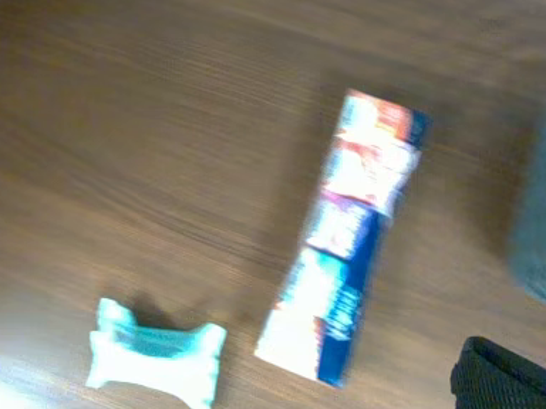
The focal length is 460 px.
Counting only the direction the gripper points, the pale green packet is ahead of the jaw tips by 9.2 inches.
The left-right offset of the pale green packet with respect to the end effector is 2.3 inches to the left.
